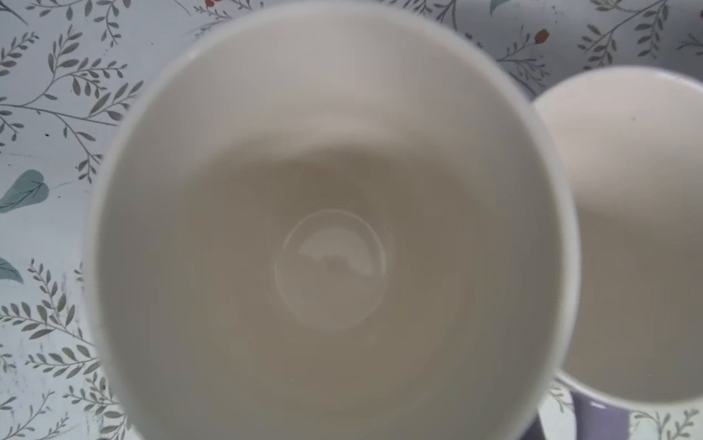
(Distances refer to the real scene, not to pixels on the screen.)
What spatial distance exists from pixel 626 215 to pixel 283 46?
14.8 cm

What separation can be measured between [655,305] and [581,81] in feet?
0.25

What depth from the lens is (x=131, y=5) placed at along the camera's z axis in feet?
0.68

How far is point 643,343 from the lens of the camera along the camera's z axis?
12.7 centimetres

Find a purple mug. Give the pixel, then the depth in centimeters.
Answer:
[682,236], 13.4 centimeters

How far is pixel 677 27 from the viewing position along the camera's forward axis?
219 millimetres

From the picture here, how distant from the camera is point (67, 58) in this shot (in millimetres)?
199

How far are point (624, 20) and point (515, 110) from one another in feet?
0.69

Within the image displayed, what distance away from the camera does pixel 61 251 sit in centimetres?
17.9

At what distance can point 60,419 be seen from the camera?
0.17 meters

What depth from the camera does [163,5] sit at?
20.7 cm

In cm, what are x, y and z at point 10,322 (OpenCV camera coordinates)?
(-17.4, 4.9, 17.1)

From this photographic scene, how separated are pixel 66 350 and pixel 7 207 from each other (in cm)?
7.9

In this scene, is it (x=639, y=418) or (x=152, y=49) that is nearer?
(x=639, y=418)

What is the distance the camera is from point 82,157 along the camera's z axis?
7.44 inches

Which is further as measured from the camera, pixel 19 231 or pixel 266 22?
pixel 19 231

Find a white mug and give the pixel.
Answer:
(327,259)

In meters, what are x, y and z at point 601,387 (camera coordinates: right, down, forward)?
(0.067, 0.043, 0.103)

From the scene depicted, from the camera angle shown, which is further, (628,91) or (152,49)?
(152,49)
